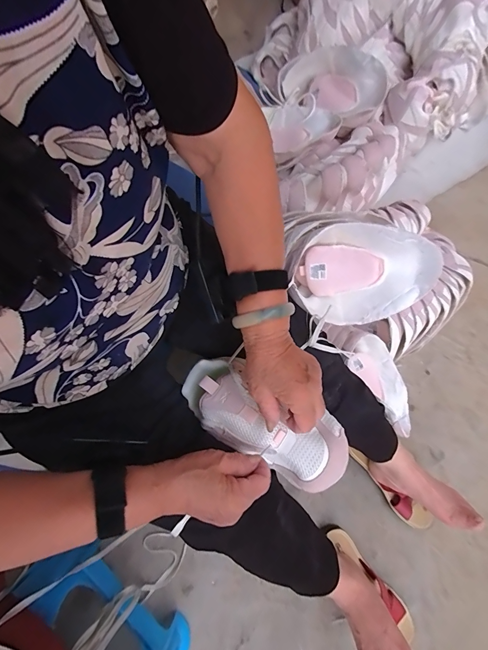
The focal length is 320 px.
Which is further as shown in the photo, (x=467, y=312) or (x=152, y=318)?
(x=467, y=312)

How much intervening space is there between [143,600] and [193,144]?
75.2 cm

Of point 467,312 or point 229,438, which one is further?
point 467,312

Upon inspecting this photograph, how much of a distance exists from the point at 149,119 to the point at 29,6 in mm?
97

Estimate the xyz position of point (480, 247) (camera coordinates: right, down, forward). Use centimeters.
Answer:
(65.1, -21.4, 89.5)

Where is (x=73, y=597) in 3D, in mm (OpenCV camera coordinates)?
(-332, 532, 633)

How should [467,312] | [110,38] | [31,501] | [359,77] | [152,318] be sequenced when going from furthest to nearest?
[467,312] → [359,77] → [152,318] → [31,501] → [110,38]

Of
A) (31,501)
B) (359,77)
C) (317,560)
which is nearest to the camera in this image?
(31,501)

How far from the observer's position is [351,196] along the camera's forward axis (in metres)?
0.598

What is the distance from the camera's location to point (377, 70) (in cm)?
61.2

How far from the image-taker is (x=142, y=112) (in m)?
0.234

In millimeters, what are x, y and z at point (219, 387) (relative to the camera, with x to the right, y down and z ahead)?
(-30, 77, 400)

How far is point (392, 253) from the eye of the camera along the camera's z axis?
46.2 cm

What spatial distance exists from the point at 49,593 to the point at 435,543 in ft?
2.381

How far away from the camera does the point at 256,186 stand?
0.306 meters

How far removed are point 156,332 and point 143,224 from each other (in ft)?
0.470

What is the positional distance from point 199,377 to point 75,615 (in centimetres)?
56.3

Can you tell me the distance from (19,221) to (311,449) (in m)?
0.345

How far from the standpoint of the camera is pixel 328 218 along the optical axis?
45.2cm

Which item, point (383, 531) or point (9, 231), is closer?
point (9, 231)

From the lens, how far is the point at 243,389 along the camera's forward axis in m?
0.395

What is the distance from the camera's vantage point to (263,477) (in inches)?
12.81

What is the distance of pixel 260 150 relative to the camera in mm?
297
